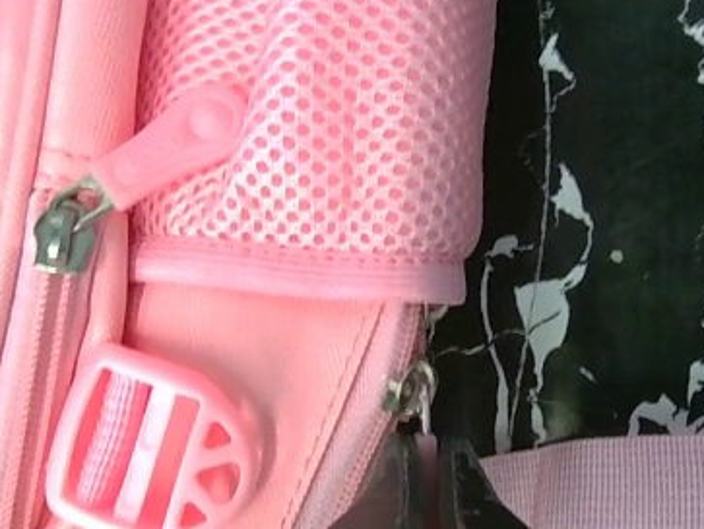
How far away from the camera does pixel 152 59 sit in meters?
0.158

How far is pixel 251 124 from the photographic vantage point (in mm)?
145

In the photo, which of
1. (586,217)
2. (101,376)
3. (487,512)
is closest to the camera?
(487,512)

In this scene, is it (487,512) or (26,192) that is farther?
(26,192)

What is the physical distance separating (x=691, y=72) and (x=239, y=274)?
0.362 feet

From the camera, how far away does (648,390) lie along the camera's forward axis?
0.170 meters

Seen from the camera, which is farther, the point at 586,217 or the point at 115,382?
the point at 586,217

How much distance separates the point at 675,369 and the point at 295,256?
0.300 ft

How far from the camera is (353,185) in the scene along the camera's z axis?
143mm

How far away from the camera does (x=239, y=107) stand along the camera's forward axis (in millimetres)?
147

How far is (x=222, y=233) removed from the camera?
145 millimetres

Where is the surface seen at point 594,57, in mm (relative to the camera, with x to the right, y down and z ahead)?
(58, -49, 181)

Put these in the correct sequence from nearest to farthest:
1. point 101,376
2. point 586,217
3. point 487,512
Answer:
1. point 487,512
2. point 101,376
3. point 586,217

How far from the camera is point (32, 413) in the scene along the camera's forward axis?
14.5 cm

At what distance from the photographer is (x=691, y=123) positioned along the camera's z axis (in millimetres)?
168

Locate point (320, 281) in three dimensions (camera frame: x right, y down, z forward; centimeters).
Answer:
(-0.5, 0.3, 14.1)

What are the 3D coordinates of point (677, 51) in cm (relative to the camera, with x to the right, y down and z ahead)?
(7.4, -4.9, 17.1)

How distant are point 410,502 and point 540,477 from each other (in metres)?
0.067

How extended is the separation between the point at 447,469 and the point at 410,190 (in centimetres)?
5.1

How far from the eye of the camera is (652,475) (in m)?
0.150
